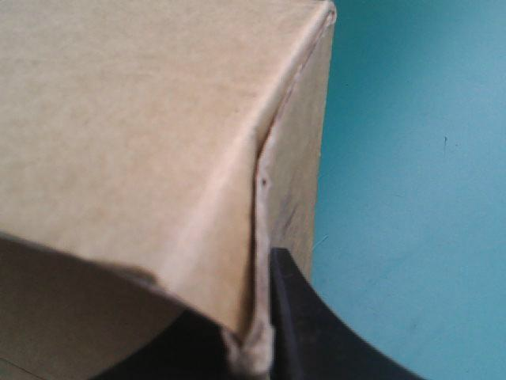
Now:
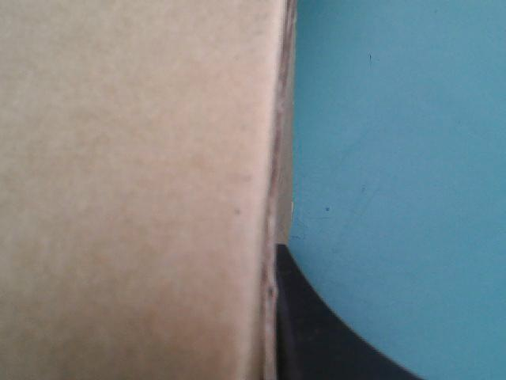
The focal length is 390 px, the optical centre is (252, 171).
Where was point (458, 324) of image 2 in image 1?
out of view
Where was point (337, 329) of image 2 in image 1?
on the gripper
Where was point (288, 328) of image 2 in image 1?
on the gripper
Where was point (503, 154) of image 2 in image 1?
out of view
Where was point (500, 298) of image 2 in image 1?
out of view
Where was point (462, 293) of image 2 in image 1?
out of view
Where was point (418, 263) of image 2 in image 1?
out of view
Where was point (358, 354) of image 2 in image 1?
on the gripper
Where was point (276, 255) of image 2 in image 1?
on the gripper
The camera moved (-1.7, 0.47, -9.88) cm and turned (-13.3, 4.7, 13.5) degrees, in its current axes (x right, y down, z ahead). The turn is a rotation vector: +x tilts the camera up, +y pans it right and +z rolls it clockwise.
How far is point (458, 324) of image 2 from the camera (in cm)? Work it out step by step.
In image 1: out of view, so can't triangulate
Depth ≈ 25.5 cm
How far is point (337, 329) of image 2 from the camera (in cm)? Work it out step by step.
In image 1: it moves with the camera, so can't triangulate
Depth ≈ 7.6 cm
